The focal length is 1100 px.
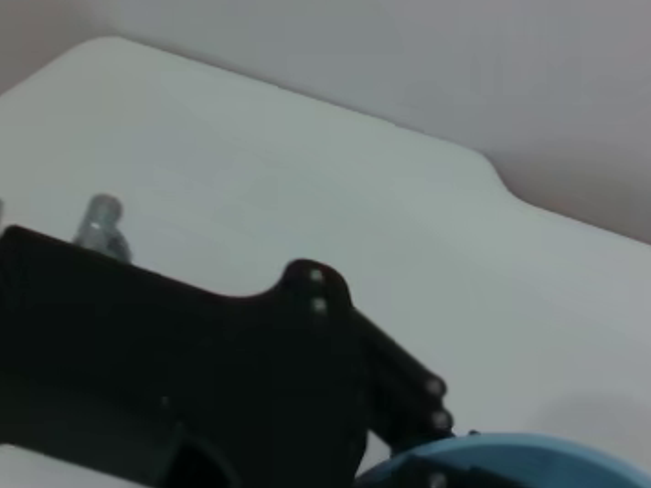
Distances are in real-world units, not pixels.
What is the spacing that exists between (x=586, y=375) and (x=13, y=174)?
40.4 cm

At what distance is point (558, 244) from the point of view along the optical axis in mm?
525

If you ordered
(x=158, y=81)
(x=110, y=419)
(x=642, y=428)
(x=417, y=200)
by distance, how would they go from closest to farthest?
(x=110, y=419) < (x=642, y=428) < (x=417, y=200) < (x=158, y=81)

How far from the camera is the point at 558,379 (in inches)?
18.07

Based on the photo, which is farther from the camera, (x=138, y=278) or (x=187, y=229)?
(x=187, y=229)

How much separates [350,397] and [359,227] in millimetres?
303

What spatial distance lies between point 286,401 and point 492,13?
29.3 centimetres

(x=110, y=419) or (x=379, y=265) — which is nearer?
(x=110, y=419)

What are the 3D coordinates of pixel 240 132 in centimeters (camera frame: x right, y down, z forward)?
(-5.2, -6.8, 66.8)

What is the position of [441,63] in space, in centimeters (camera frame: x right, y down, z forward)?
(5.8, -9.1, 55.6)

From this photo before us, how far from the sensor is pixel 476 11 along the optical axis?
0.513 metres

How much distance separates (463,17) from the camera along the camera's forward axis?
52.2 cm

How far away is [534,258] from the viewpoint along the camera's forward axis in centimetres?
52.1

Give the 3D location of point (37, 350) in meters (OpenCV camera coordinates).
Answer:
(-0.065, 0.024, 0.250)

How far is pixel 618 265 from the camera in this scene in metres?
0.506

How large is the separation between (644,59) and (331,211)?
0.189 meters

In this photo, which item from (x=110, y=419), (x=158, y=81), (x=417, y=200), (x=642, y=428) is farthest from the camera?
(x=158, y=81)

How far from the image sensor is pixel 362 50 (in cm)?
59.6

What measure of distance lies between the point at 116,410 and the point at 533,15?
308 millimetres

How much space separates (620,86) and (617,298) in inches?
3.62

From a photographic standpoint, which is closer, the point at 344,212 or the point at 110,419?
the point at 110,419

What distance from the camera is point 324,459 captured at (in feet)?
0.854

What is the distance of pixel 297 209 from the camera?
594 mm
